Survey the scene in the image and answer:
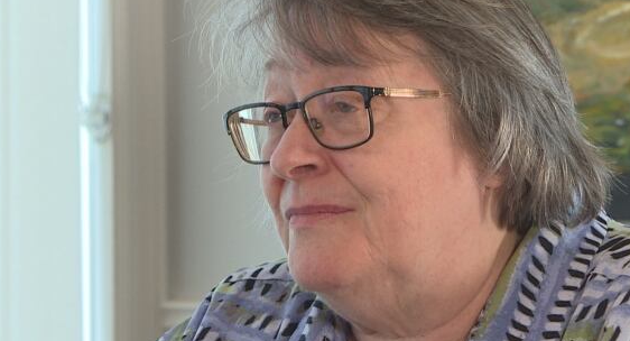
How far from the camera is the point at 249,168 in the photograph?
8.40ft

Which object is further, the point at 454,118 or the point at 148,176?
the point at 148,176

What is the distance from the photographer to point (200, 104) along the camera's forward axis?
2.58 m

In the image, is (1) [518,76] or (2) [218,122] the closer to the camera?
(1) [518,76]

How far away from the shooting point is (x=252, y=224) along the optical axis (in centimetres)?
255

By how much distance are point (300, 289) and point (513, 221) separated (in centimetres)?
34

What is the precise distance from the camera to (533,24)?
1443 millimetres

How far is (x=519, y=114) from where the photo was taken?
1.42 meters

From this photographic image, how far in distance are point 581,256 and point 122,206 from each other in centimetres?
129

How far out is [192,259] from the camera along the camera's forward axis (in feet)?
8.51

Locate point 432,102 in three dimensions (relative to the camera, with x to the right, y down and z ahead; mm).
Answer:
(142, -82, 1374)

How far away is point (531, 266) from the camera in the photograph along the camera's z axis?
143 centimetres

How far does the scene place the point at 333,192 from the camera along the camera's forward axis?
139 cm

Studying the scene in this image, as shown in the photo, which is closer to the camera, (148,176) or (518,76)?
(518,76)

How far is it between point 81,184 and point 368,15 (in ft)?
4.05

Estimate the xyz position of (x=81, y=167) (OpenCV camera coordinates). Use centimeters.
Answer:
(-50, -1, 245)

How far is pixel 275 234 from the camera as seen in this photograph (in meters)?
2.56

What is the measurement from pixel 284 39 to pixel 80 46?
43.4 inches

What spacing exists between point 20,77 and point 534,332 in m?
1.40

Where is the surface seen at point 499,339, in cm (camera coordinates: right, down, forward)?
(23, 21, 139)

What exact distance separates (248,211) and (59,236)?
416 millimetres
